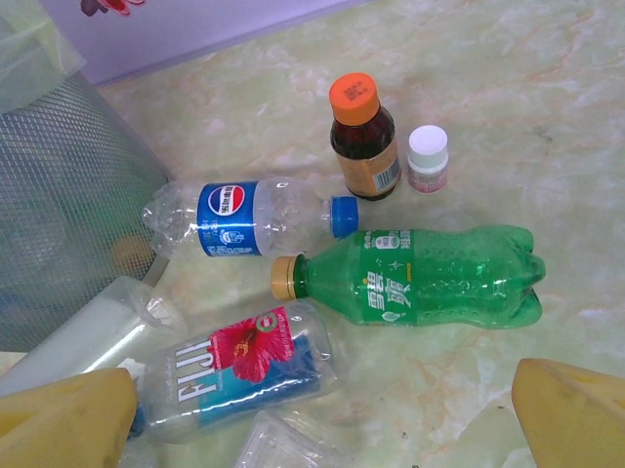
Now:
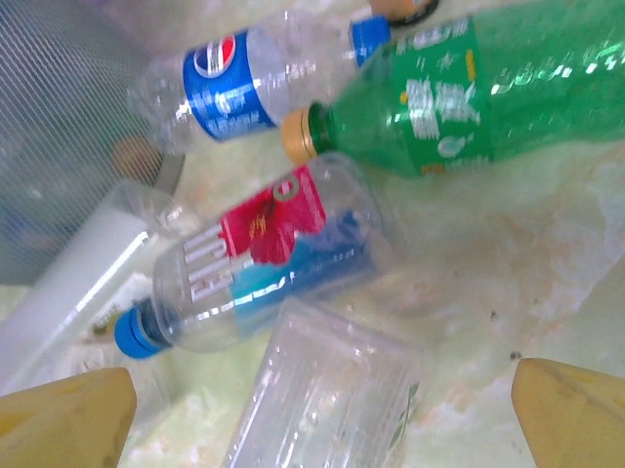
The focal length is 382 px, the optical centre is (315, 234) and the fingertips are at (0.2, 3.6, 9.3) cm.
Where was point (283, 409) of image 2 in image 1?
out of view
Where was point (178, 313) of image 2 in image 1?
[164, 409]
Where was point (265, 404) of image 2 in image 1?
out of view
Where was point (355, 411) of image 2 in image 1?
out of view
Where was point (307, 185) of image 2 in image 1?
[282, 323]
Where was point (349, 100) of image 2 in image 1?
[326, 263]
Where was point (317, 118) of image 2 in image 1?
[300, 269]
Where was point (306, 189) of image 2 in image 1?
[281, 326]
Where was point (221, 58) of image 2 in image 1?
[231, 203]
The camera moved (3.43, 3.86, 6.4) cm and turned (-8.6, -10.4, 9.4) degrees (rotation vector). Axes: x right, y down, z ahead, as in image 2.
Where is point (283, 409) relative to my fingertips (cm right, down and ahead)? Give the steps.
Match in image 1: out of view, so can't triangulate
Depth by eye: about 14.6 cm
Right of the camera = (x - centre x) * depth / focal length = (283 - 315) * 14.6 / 382 = -1.2 cm
Down from the camera = (y - centre y) * depth / focal length = (409 - 234) * 14.6 / 382 = 6.7 cm
Offset = (right, down, depth) - fingertips = (-1.2, 6.7, 14.6) - (0.2, 3.6, 9.3) = (-1.4, 3.1, 5.3) cm
Would the fingertips close on that exact spot? no
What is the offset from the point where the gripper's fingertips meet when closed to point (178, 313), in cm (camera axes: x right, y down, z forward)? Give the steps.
Match in image 1: (164, 409)
Lens distortion: small
With the camera's turn undone = (164, 409) rotated by (8.6, 10.4, -9.4) degrees = (268, 352)
Disparity in x = 268 - 178 = 90 px
Pixels from centre = 268 - 315 = -47 px
Depth = (focal length * move right - pixels from centre * move ahead) / disparity = (382 * 3.43 - (-47) * 6.4) / 90 = (1310.26 - (-300.8)) / 90 = 1611.06 / 90 = 17.9 cm
Right of the camera = (x - centre x) * depth / focal length = (178 - 315) * 17.9 / 382 = -6.4 cm
Down from the camera = (y - centre y) * depth / focal length = (313 - 234) * 17.9 / 382 = 3.7 cm
Offset = (right, down, depth) - fingertips = (-6.4, 3.7, 17.9) - (0.2, 3.6, 9.3) = (-6.6, 0.1, 8.6) cm
Would the fingertips close on that exact spot? no
